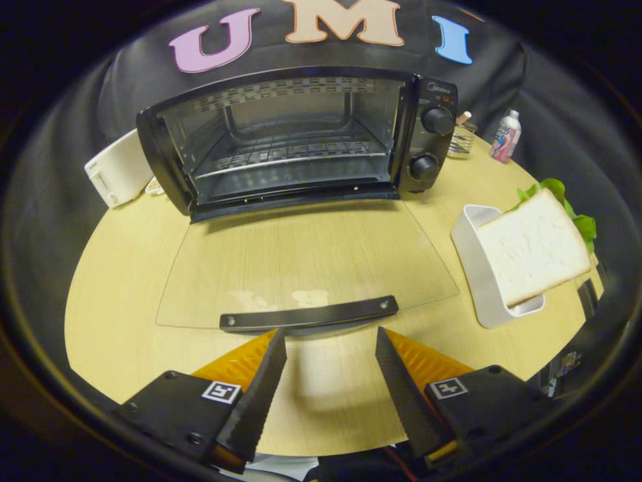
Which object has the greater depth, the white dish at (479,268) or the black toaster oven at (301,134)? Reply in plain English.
Comparing the black toaster oven at (301,134) and the white dish at (479,268), the more distant object is the black toaster oven.
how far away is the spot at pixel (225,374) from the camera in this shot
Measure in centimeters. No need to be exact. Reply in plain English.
The depth of the spot at pixel (225,374) is 8 centimeters.
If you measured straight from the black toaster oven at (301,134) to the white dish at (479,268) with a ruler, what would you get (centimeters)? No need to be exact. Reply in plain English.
From the black toaster oven at (301,134) to the white dish at (479,268) it is 37 centimeters.
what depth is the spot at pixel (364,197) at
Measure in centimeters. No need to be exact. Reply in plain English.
The spot at pixel (364,197) appears at a camera distance of 26 centimeters.
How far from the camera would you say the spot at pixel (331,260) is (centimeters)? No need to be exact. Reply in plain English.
The distance from the camera to the spot at pixel (331,260) is 22 centimeters.
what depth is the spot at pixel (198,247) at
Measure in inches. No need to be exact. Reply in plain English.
The spot at pixel (198,247) has a depth from the camera of 10 inches.
